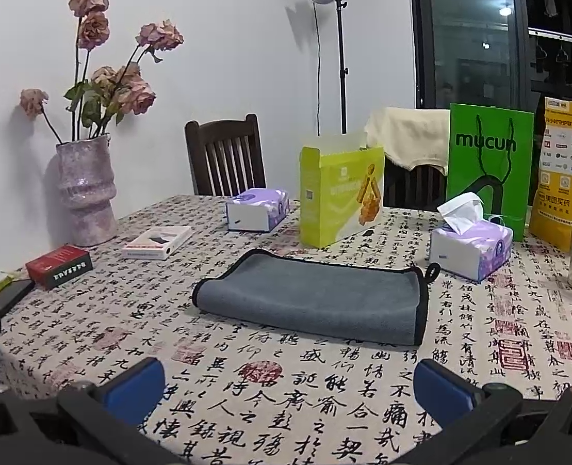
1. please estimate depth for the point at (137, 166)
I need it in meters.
Maybe 1.048 meters.
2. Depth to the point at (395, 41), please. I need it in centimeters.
The depth is 189.9 centimeters.
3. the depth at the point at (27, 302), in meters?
0.537 meters, roughly.
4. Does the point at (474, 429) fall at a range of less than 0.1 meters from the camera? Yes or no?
yes
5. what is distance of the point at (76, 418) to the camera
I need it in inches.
2.6 inches.
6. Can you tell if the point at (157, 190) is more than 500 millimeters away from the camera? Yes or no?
yes
